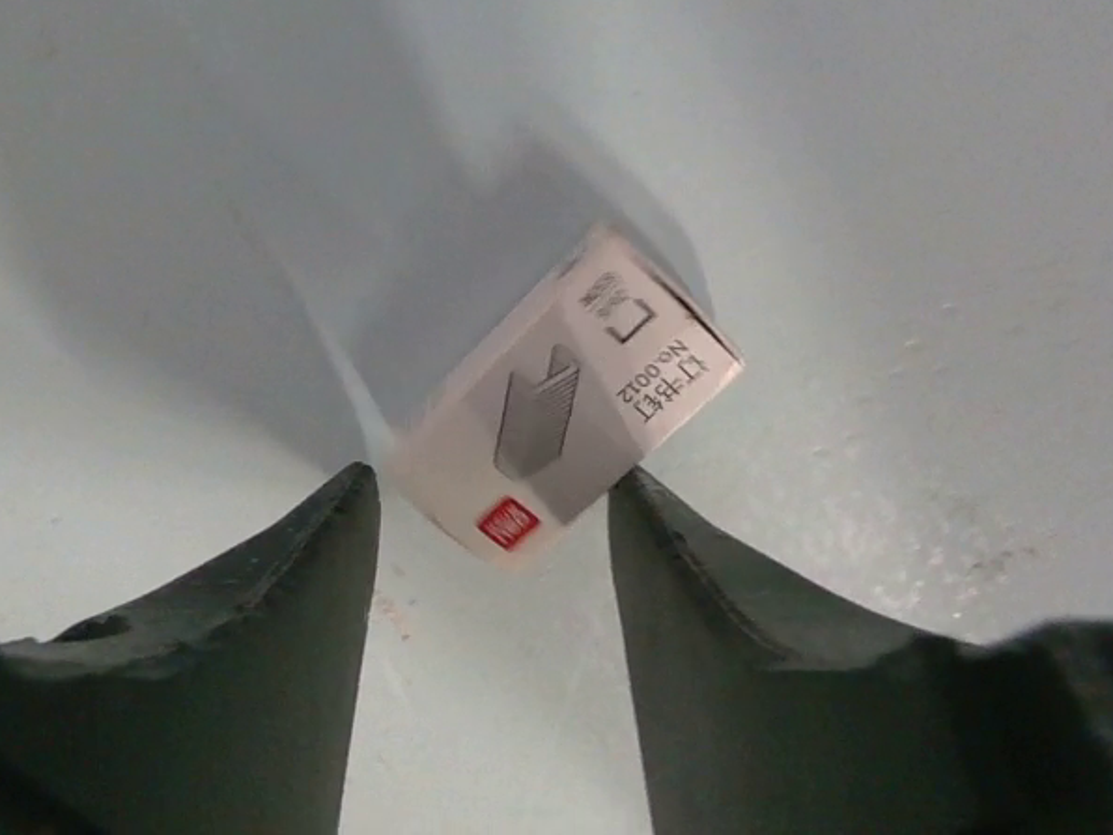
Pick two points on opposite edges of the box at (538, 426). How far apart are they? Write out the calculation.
Physical span ≈ 6.0 cm
Edge pixels: (441, 525), (678, 287)
Apparent span = √((678 - 441)² + (525 - 287)²) = 336 px
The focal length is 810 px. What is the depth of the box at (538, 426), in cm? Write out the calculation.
Depth = focal length × physical span / apparent span = 810 × 6.0 / 336 = 14.5 cm
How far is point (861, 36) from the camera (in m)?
0.123
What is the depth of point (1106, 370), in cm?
14.3
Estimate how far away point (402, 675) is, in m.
0.170
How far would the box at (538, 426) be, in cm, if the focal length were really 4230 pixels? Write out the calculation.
Depth = focal length × physical span / apparent span = 4230 × 6.0 / 336 = 75.5 cm
